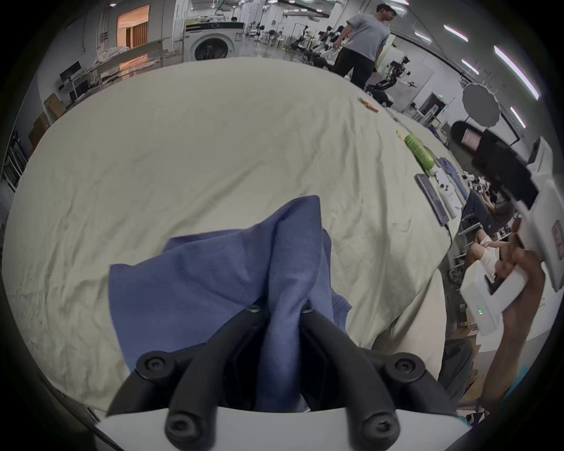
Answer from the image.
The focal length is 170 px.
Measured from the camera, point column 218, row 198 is 19.8 cm away.
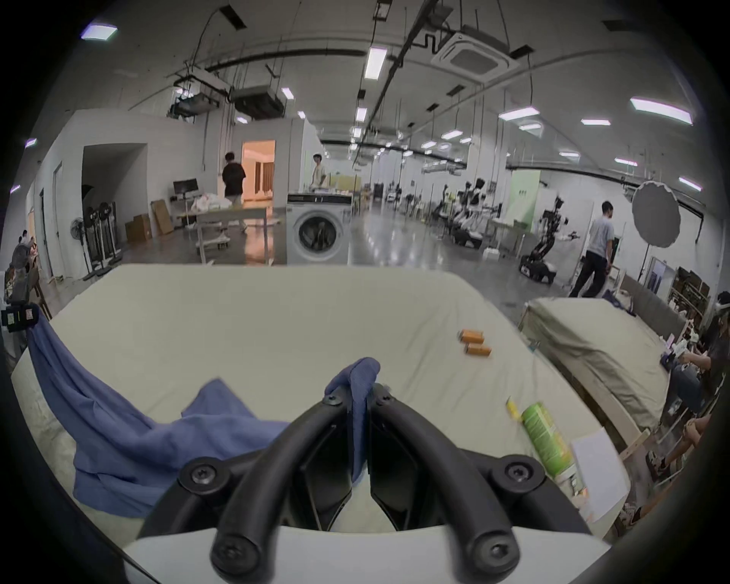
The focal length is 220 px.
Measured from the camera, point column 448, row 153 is 659.7 cm away.
